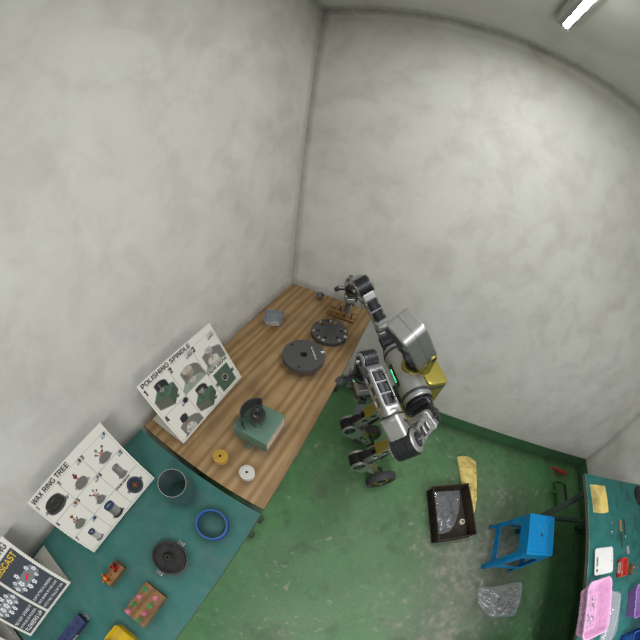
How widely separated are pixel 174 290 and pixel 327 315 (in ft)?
3.15

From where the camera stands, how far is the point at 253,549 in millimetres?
1198

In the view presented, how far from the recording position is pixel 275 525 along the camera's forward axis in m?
1.35

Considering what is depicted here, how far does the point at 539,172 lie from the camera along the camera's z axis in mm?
904

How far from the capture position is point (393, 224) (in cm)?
142.2

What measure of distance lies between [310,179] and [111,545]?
199.2 centimetres

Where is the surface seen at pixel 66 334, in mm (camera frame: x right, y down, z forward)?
(-718, 41, 536)

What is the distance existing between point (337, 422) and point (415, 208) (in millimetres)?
1614

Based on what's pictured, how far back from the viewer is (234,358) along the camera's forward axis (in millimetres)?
1308

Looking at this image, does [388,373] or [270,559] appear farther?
[388,373]

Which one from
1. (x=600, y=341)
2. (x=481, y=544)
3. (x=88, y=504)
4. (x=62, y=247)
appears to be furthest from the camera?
(x=481, y=544)

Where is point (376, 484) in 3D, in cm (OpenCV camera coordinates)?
(38.5, 112.2, 160.1)

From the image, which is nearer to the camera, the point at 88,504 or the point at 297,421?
the point at 88,504

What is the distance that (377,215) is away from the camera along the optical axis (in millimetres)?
1432

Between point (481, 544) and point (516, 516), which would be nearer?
point (481, 544)

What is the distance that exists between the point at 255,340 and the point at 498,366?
159.3cm

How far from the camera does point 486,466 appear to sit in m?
1.75

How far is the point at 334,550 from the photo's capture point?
1.25 metres

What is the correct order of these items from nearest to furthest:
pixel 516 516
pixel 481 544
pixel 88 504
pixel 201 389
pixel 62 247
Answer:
pixel 62 247, pixel 88 504, pixel 201 389, pixel 481 544, pixel 516 516

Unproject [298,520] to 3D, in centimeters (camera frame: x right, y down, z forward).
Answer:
(-13.6, 126.5, 139.5)

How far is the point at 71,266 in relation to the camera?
50.0 centimetres

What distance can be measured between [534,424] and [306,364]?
200.9cm

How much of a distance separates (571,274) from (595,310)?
331 millimetres
